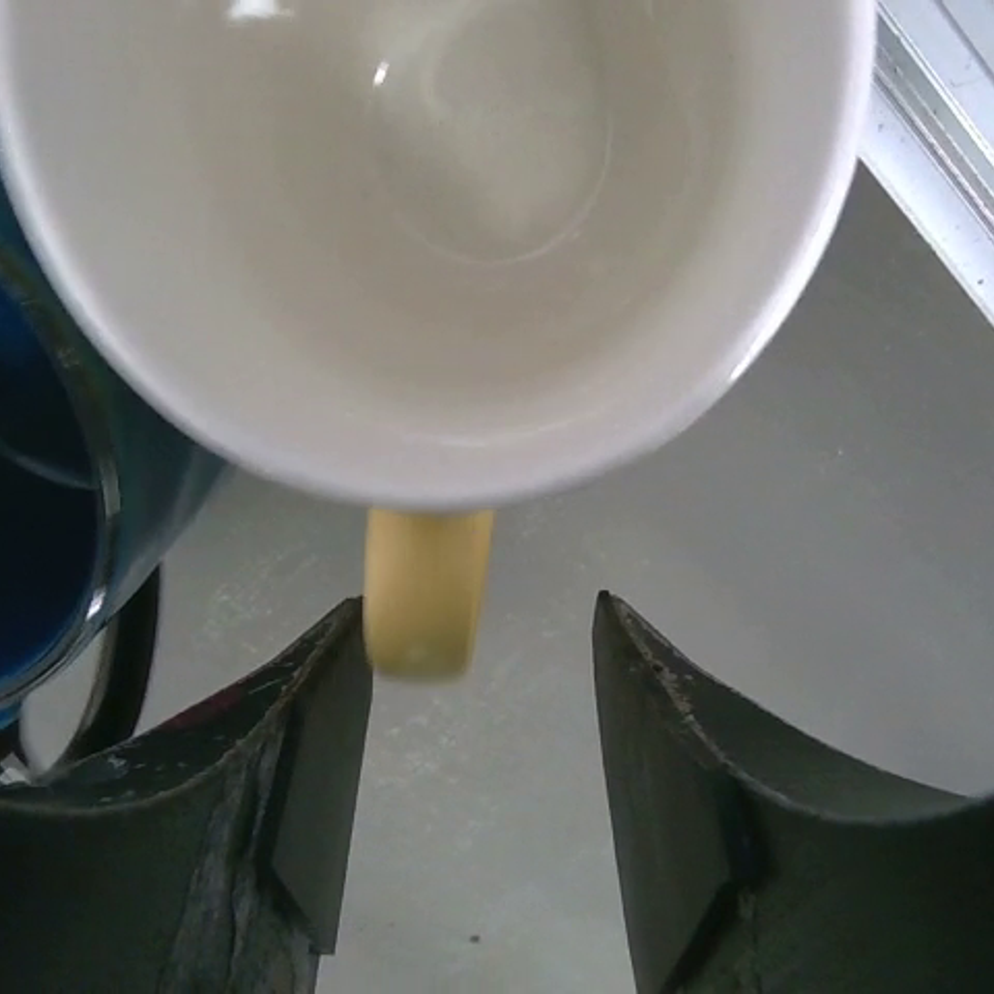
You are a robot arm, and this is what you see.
1. After rotating the image 180 degrees, would the blue mug seen at (19, 491) be shown higher than the cream mug seen at (433, 257)?
yes
2. If a laser pointer held at the blue mug seen at (19, 491) put its dot on the cream mug seen at (433, 257), in which direction across the image was it shining, right or left?
right
3. Suppose the planner flips the frame vertically. Which side, right or left, holds the blue mug seen at (19, 491)?
left
